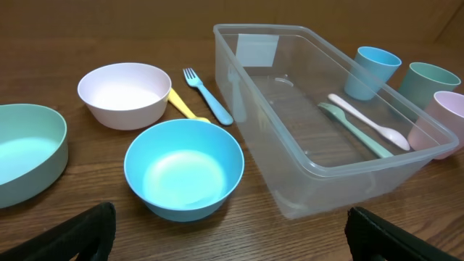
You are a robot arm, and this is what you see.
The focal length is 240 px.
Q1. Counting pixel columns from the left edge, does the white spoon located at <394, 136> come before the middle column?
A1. no

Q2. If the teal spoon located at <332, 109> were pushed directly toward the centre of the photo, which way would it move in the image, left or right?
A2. left

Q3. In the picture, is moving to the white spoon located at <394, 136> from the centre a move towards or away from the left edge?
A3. away from

